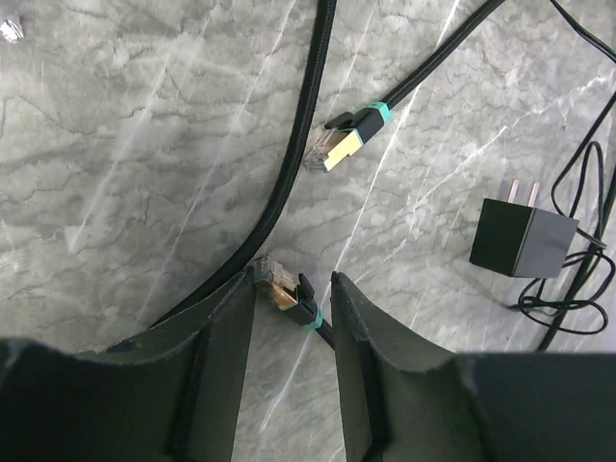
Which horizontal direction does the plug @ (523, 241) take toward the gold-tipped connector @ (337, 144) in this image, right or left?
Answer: left
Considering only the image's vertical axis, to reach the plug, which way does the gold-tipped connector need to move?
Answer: down
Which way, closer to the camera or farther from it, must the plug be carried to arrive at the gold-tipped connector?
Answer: closer
